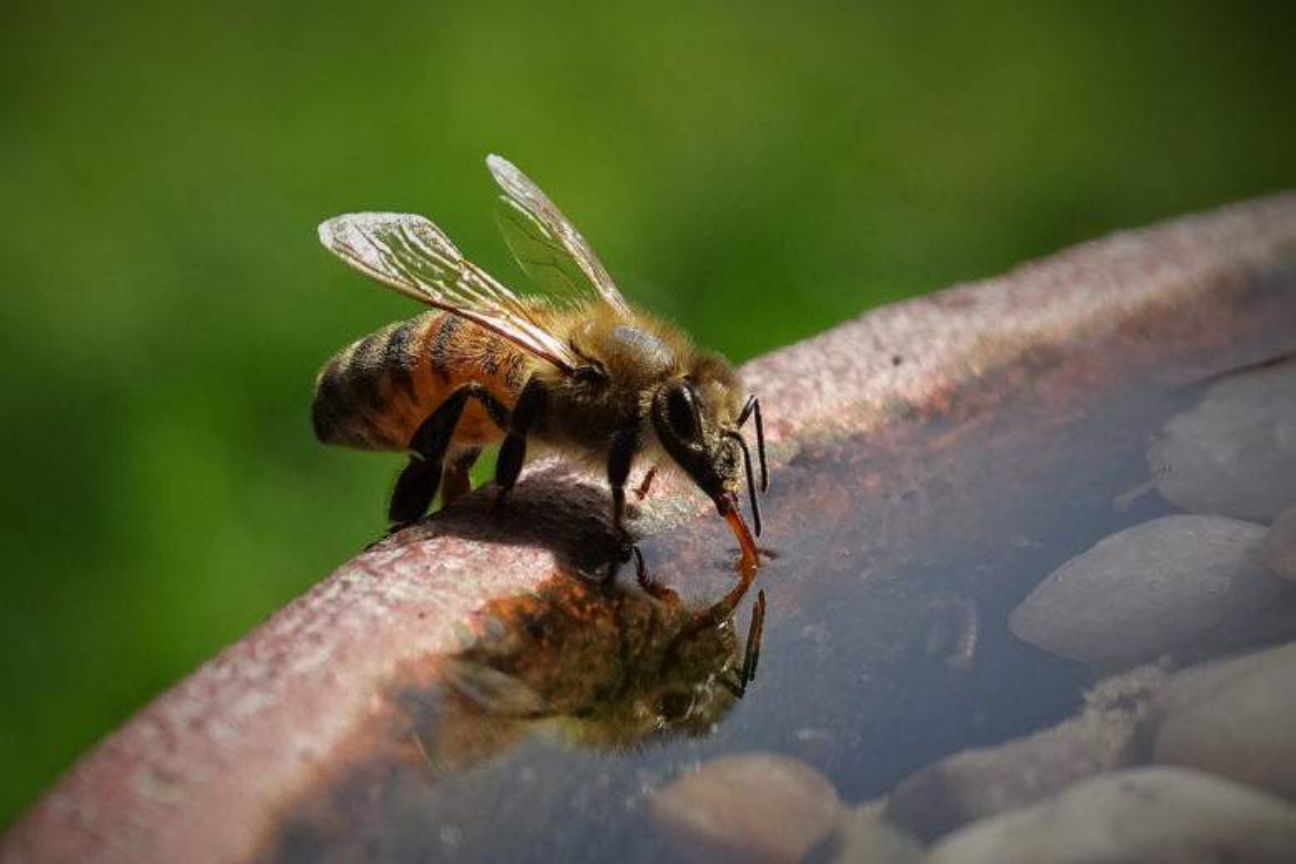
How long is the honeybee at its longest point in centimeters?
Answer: 1.5 centimeters
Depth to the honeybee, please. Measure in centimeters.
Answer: 7.5 centimeters
